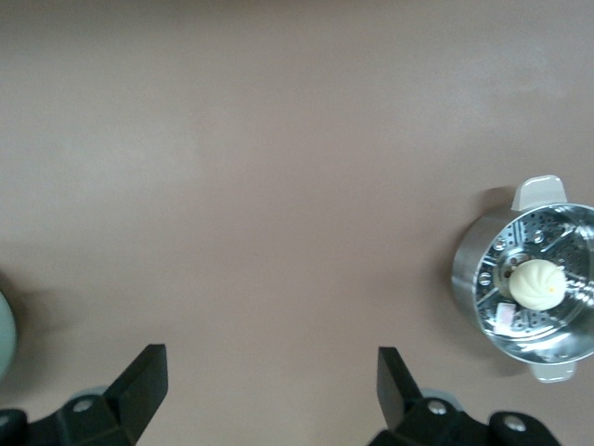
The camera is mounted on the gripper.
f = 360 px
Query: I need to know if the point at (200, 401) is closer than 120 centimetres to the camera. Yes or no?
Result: Yes
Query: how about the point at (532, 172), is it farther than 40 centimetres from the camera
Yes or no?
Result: Yes
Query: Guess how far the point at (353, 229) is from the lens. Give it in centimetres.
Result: I'd say 57.5 centimetres.
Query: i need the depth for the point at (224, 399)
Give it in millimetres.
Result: Depth: 615 millimetres.
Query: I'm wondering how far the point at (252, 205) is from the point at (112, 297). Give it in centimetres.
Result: They're about 27.9 centimetres apart.
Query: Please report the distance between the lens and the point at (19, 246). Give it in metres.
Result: That's 0.574 metres.
